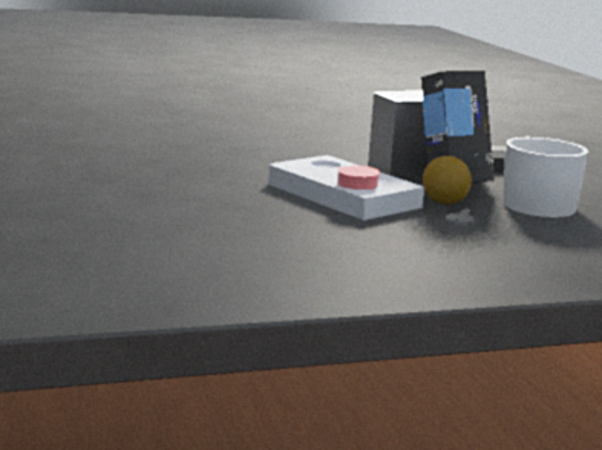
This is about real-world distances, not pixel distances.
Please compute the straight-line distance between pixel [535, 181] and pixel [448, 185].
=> about 2.8 inches
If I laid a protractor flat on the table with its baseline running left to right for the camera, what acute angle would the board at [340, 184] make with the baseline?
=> about 49 deg
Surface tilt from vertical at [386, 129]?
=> about 1 deg
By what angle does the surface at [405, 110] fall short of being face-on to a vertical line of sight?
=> about 90 deg
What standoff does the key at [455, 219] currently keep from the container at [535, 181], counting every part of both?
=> about 1.6 inches
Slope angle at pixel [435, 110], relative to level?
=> about 90 deg
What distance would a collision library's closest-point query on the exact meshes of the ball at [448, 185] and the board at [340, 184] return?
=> about 0.2 inches
